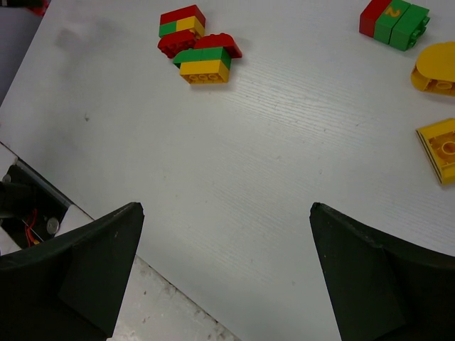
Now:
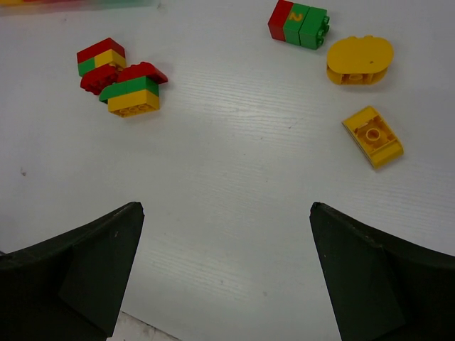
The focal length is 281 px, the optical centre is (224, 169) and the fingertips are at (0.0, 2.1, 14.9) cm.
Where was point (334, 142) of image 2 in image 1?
[402, 149]
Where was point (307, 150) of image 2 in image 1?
[370, 151]
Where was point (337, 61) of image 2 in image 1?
[427, 65]
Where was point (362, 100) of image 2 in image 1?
[445, 111]
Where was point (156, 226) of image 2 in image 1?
[198, 193]
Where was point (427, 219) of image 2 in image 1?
out of view
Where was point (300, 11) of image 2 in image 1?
[399, 6]
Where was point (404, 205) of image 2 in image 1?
out of view
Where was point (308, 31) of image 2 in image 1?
[403, 29]
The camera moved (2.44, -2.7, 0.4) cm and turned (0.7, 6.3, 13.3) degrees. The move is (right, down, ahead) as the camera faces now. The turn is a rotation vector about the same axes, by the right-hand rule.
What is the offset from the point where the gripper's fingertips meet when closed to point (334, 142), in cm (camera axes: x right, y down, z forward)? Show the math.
Same point in image 1: (402, 149)
Lens distortion: small
With the camera's turn undone = (402, 149) rotated by (-0.7, -6.3, -13.3) degrees = (353, 119)
Shift in y = 119 − 142 = -23 px
Pixels from centre = 119 − 169 = -50 px
Depth = (focal length × move down − pixels from centre × move ahead) ÷ shift = (281 × (-2.7) − (-50) × 0.4) ÷ (-23) = (-758.7 − (-20)) ÷ (-23) = -738.7 ÷ (-23) = 32.1 cm
Right of the camera = (x − centre x) × depth ÷ focal length = (334 − 224) × 32.1 ÷ 281 = 12.6 cm
Down from the camera = (y − centre y) × depth ÷ focal length = (142 − 169) × 32.1 ÷ 281 = -3.1 cm
From the fingertips = (right, down, depth) − fingertips = (12.6, -3.1, 32.1) − (0.0, 2.1, 14.9) = (12.6, -5.2, 17.2) cm
Would closing now pinch that exact spot? no
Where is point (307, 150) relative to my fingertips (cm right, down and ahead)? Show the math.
Same point in image 1: (370, 151)
Lens distortion: small
With the camera's turn undone = (370, 151) rotated by (-0.7, -6.3, -13.3) degrees = (326, 127)
Shift in y = 127 − 150 = -23 px
Pixels from centre = 127 − 169 = -42 px
Depth = (focal length × move down − pixels from centre × move ahead) ÷ shift = (281 × (-2.7) − (-42) × 0.4) ÷ (-23) = (-758.7 − (-16.8)) ÷ (-23) = -741.9 ÷ (-23) = 32.3 cm
Right of the camera = (x − centre x) × depth ÷ focal length = (307 − 224) × 32.3 ÷ 281 = 9.5 cm
Down from the camera = (y − centre y) × depth ÷ focal length = (150 − 169) × 32.3 ÷ 281 = -2.2 cm
From the fingertips = (right, down, depth) − fingertips = (9.5, -2.2, 32.3) − (0.0, 2.1, 14.9) = (9.5, -4.3, 17.4) cm
Would closing now pinch that exact spot? no
